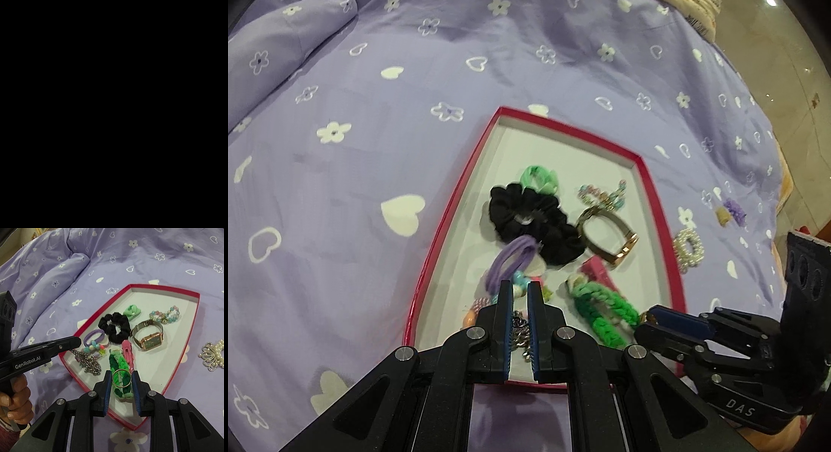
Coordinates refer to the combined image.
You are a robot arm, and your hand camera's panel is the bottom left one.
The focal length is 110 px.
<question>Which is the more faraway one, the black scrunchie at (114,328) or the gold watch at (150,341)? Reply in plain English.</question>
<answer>The black scrunchie is deeper.</answer>
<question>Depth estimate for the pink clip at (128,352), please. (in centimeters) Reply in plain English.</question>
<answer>It's about 16.6 cm away.</answer>
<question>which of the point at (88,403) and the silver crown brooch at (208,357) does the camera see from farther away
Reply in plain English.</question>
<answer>The more distant is the silver crown brooch at (208,357).</answer>
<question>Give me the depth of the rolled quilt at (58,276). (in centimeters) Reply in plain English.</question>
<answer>The rolled quilt at (58,276) sits about 47.7 cm away.</answer>
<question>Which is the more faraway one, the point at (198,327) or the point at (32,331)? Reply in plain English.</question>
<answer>The point at (32,331) is the more distant one.</answer>
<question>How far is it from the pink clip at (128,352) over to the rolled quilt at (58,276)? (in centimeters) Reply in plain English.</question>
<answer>It's about 60.4 cm.</answer>
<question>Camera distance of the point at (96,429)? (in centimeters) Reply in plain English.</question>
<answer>Approximately 10.2 cm.</answer>
